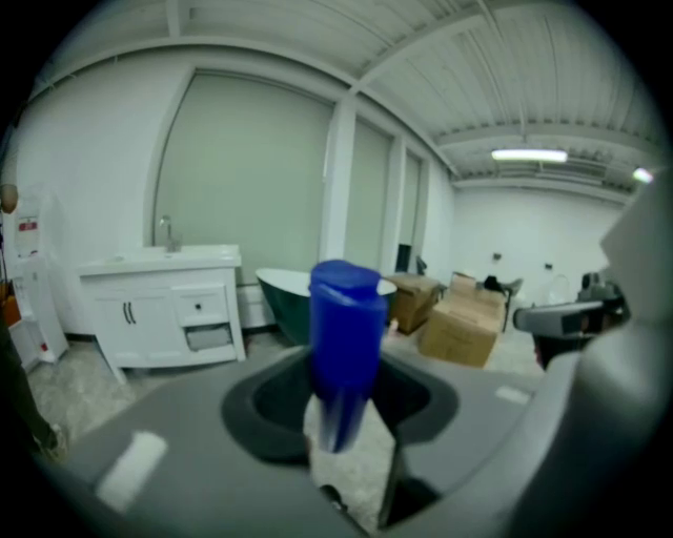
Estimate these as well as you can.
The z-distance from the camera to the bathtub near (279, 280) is 1.22 m.
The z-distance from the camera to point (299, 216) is 1.47 m.
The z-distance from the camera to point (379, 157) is 1.85 m.
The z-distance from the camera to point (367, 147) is 1.72 m.
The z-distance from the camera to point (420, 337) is 1.49 m.
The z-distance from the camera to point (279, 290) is 0.79 m.
